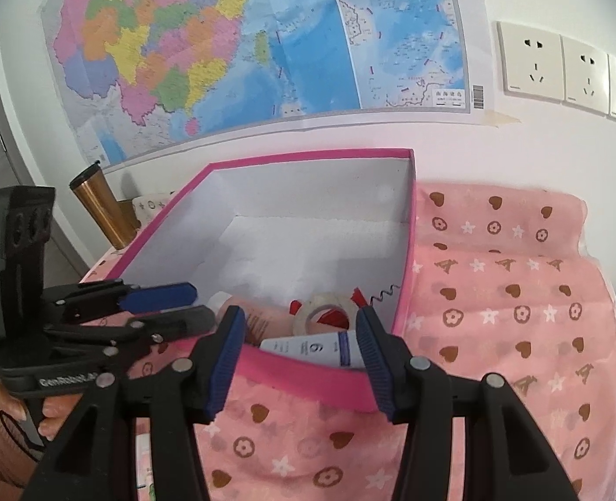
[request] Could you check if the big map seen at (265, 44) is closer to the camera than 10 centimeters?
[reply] No.
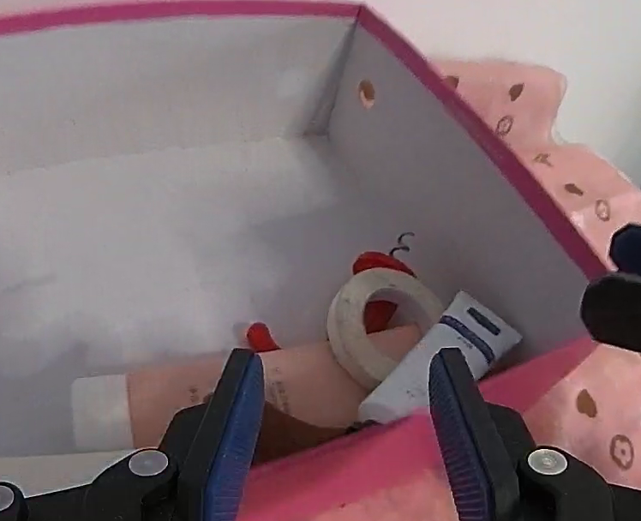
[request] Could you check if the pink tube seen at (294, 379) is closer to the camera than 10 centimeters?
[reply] No.
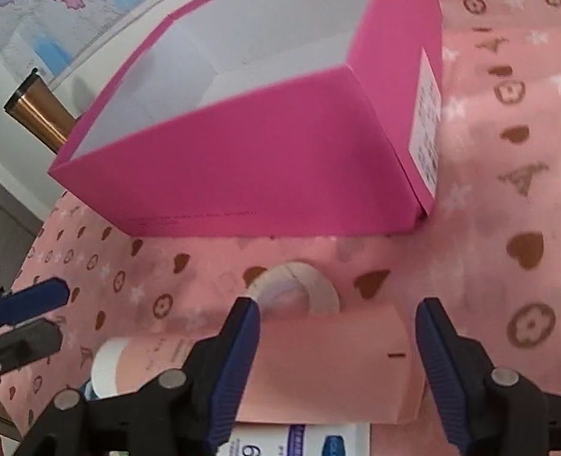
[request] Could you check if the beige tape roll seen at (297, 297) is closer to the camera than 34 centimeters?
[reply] Yes.
